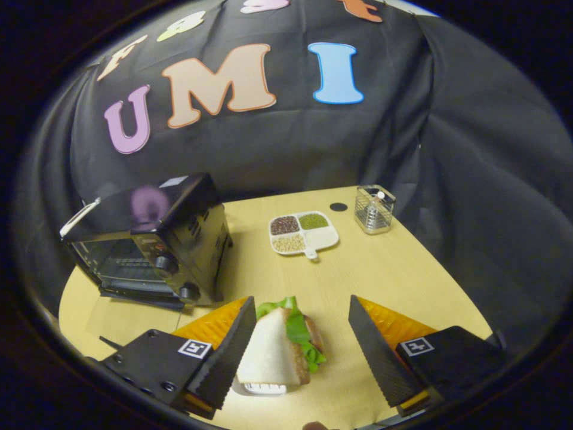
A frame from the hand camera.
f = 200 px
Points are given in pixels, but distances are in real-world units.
### If I drew a straight line from the spot at pixel (369, 254) to the spot at pixel (364, 254), how long would it be?
Around 1.0 centimeters

### Which lies at the greater depth: the spot at pixel (227, 206) or the spot at pixel (402, 284)?
The spot at pixel (227, 206)

### How far from the camera would you say the spot at pixel (212, 251) is?
Around 34.3 centimeters

